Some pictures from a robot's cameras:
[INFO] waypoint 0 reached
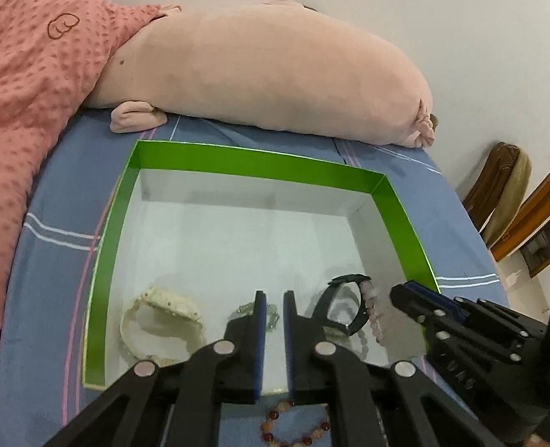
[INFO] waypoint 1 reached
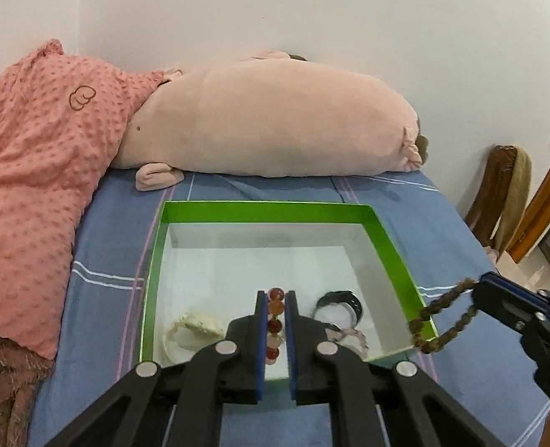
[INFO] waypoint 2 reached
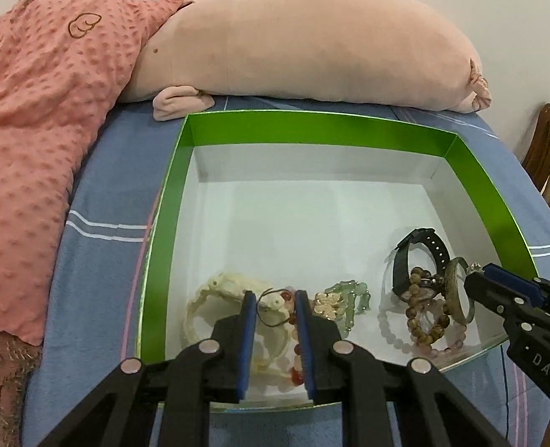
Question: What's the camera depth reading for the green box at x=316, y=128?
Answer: 21.2 cm

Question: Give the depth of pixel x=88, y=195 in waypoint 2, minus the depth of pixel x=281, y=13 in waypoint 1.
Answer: -23.6 cm

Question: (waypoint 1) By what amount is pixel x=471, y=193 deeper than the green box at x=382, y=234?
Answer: 63.1 cm

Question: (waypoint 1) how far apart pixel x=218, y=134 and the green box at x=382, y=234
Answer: 29.6 cm

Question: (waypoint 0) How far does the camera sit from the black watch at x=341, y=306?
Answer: 23.6 cm

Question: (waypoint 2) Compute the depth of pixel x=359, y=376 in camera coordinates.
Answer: 6.3 cm

